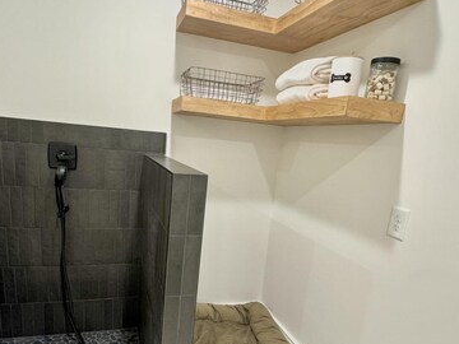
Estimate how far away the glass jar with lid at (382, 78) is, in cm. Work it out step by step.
Endpoints: (387, 56), (379, 100)
Physical size ≈ 16.0 cm
Apparent size = √((387 − 379)² + (100 − 56)²) = 45 px
Focal length ≈ 340 px
Depth = focal length × physical size / apparent size = 340 × 16.0 / 45 = 120.9 cm
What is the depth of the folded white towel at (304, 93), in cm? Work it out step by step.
Endpoints: (275, 96), (327, 90)
Physical size ≈ 21.9 cm
Apparent size = √((327 − 275)² + (96 − 90)²) = 52 px
Depth = focal length × physical size / apparent size = 340 × 21.9 / 52 = 143.2 cm
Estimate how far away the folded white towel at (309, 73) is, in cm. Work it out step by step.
Endpoints: (275, 88), (335, 57)
Physical size ≈ 27.4 cm
Apparent size = √((335 − 275)² + (88 − 57)²) = 68 px
Depth = focal length × physical size / apparent size = 340 × 27.4 / 68 = 137.0 cm
